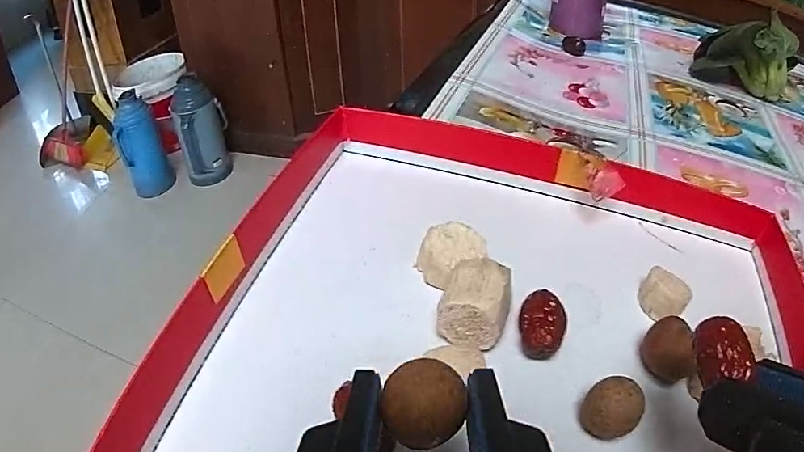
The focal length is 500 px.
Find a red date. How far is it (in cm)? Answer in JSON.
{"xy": [544, 321], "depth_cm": 18.2}
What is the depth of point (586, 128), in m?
0.341
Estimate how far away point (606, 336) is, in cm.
19.9
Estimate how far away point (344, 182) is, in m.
0.261
